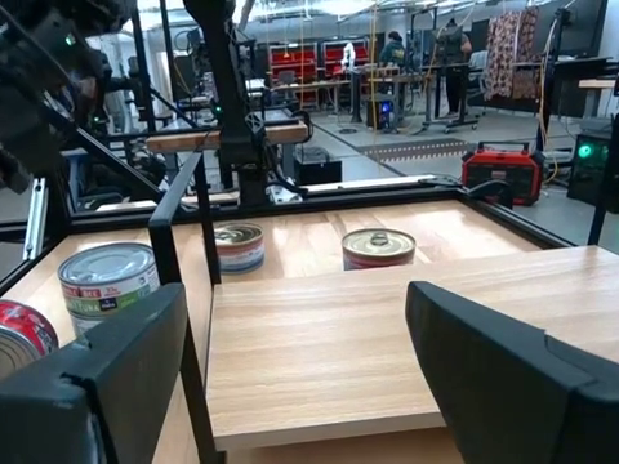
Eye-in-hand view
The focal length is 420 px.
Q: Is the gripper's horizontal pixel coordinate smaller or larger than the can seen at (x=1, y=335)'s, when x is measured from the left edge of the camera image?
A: Larger
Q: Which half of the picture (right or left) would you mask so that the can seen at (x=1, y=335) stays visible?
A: Right
